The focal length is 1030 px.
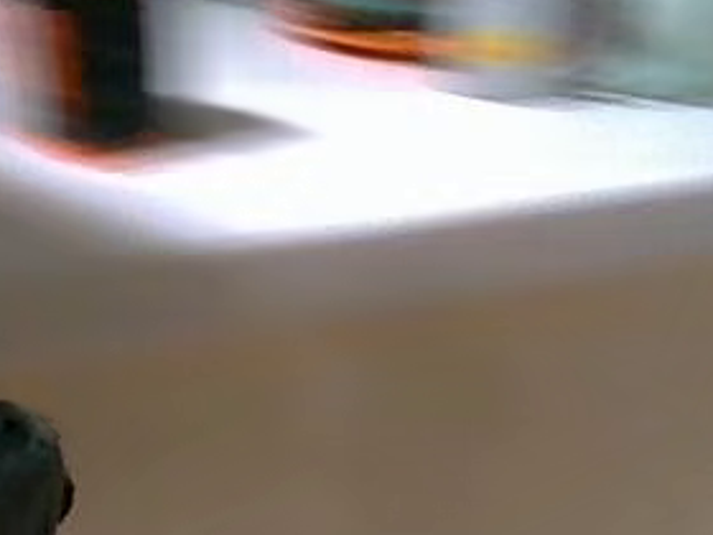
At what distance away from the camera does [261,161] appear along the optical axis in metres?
0.465

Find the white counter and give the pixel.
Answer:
[352,174]

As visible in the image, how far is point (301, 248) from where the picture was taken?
0.395 m

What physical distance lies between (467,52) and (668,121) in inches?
4.61

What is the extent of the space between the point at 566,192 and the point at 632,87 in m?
0.178

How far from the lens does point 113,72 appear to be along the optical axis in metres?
0.446

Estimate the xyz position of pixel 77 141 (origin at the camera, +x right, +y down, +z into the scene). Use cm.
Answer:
(-12.4, -5.5, 45.8)

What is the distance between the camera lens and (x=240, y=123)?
0.512m

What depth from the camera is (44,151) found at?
465 mm

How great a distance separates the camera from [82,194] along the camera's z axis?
420mm

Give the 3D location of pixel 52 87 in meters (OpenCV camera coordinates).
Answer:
(-0.132, -0.077, 0.450)

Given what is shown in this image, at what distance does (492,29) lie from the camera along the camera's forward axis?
0.582m

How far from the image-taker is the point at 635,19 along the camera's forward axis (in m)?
0.592
